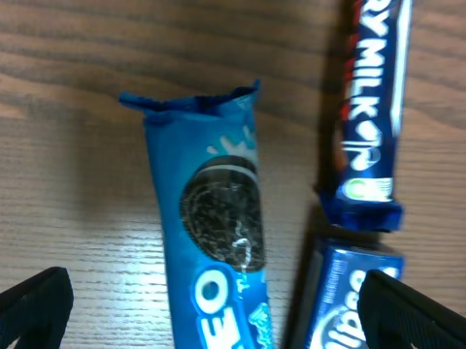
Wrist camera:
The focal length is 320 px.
### my fingertips and the blue Oreo pack at (198, 127): how far apart (centimeters)?
roughly 5 centimeters

